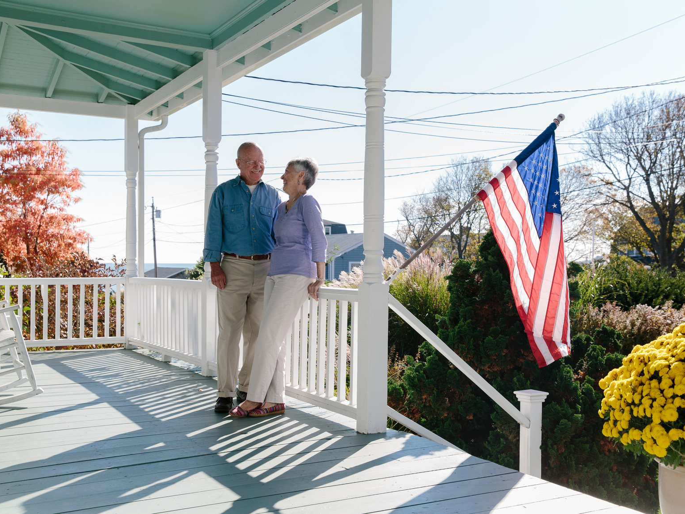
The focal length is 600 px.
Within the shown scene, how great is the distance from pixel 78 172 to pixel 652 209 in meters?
21.4

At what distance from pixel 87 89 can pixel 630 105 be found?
23497mm

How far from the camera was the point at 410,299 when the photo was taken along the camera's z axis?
7.27m

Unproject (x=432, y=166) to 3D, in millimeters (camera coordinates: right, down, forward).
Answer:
(5038, -5073, 33642)

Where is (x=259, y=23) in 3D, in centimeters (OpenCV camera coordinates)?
(-61, -172, 445)

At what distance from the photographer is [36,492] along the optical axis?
2.45 metres

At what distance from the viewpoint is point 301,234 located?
3536 mm

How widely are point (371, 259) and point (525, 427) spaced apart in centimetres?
140

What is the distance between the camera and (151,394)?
4.50 m

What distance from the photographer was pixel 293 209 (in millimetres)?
3561

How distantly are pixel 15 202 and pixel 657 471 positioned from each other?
53.2ft

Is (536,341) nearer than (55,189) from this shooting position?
Yes

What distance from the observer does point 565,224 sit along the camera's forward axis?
29.2 metres

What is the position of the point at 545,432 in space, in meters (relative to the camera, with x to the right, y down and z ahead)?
(1.57, 1.36, 4.65)

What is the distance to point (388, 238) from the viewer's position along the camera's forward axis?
3476cm

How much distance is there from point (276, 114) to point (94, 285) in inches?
1298

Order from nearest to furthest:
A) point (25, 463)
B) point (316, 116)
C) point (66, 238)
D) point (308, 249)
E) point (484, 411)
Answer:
point (25, 463)
point (308, 249)
point (484, 411)
point (66, 238)
point (316, 116)

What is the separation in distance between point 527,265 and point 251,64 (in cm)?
295

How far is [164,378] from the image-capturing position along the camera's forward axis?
512cm

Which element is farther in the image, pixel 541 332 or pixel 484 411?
pixel 484 411

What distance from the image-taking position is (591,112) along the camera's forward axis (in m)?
27.8

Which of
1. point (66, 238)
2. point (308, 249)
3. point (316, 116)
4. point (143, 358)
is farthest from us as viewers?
point (316, 116)

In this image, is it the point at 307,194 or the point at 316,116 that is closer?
the point at 307,194
